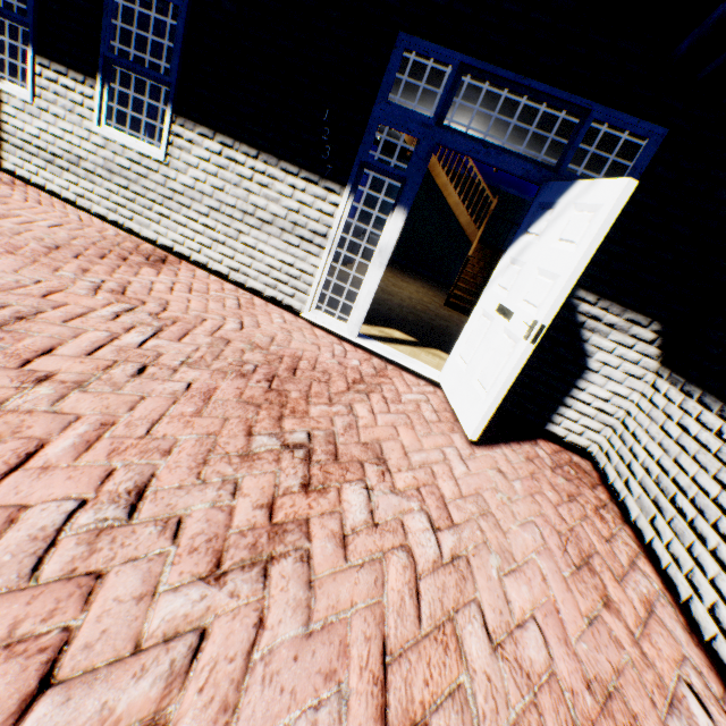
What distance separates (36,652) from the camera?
105 centimetres

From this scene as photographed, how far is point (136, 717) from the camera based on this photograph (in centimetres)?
102

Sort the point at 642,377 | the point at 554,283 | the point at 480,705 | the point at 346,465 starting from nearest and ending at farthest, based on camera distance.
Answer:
the point at 480,705, the point at 346,465, the point at 554,283, the point at 642,377

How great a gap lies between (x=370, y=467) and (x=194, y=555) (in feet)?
4.01

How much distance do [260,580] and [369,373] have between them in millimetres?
2563

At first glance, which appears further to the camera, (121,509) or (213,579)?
(121,509)

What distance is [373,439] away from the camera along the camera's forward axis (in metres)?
2.78

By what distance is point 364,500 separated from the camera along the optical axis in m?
2.15

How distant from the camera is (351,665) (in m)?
1.35

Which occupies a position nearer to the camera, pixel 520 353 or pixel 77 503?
pixel 77 503

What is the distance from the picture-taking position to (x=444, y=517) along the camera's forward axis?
7.54ft

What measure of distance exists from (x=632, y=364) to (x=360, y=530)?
11.0ft

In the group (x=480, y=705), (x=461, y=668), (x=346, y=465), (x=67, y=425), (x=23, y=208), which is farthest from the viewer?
(x=23, y=208)

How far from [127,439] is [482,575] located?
202cm

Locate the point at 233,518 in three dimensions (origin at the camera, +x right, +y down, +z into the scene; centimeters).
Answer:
(-61, 73, 169)

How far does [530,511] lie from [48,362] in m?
3.37

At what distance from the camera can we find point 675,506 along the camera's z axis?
8.87 ft

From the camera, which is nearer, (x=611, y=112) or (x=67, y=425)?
(x=67, y=425)

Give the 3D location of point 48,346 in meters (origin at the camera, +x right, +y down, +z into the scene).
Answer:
(-1.93, -0.10, 2.23)

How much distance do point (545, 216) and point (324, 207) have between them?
2.23m

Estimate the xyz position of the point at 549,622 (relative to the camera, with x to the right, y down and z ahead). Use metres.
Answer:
(0.98, 1.36, 1.90)

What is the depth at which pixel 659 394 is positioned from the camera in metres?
3.43

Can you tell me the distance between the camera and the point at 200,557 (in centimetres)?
148
